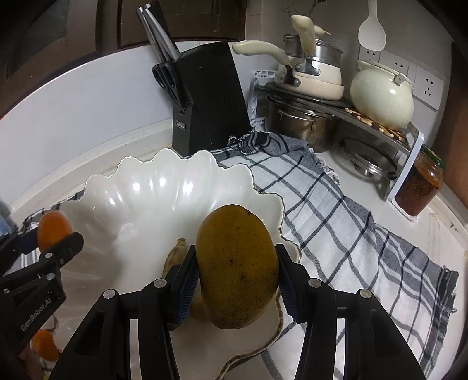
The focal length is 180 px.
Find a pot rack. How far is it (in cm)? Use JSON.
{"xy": [370, 130], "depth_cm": 24.5}
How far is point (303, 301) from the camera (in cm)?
6.6
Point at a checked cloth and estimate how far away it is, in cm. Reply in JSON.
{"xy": [336, 222], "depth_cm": 23.7}
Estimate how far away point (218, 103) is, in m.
0.298
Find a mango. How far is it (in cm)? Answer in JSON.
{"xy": [237, 269], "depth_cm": 8.8}
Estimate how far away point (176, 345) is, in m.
0.120
